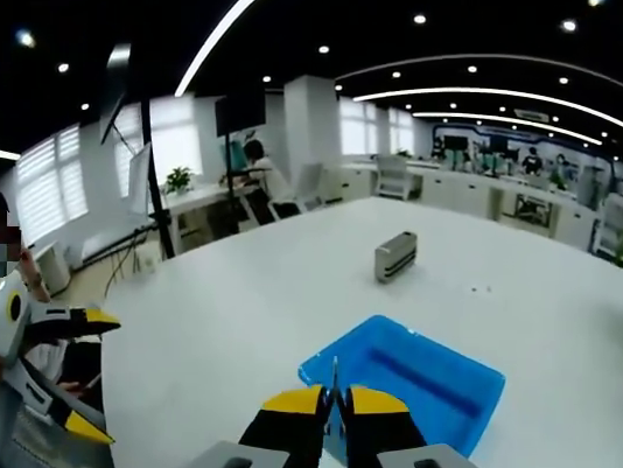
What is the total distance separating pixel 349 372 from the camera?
0.797ft

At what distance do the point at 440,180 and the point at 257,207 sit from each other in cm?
195.1

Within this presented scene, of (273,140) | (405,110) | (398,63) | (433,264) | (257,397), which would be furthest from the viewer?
(405,110)

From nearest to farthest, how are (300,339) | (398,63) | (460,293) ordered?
(300,339)
(460,293)
(398,63)

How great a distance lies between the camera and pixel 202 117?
3.938m

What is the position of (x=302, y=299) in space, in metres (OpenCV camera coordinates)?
(-0.015, 0.109, 0.403)

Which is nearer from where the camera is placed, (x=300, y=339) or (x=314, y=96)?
(x=300, y=339)

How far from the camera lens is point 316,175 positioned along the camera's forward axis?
230.6 centimetres

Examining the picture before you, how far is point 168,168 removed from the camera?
378.3 cm

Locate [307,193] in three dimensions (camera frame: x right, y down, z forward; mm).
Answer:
(-42, -388, 2330)

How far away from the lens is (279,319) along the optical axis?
357 mm

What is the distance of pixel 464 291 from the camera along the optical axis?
371mm

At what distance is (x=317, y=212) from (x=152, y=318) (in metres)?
0.706

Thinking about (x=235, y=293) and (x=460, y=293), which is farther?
(x=235, y=293)

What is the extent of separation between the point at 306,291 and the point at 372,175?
2940 millimetres

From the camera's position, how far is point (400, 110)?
5.916 meters

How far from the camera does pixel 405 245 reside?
1.444 ft

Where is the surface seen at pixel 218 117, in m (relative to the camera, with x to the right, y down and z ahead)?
(-0.772, -0.981, 1.787)

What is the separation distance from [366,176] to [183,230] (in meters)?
2.851

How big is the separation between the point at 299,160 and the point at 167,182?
2.379 meters

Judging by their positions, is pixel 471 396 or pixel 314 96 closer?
pixel 471 396

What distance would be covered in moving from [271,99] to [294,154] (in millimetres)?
1470

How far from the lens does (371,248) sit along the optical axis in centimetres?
58.4
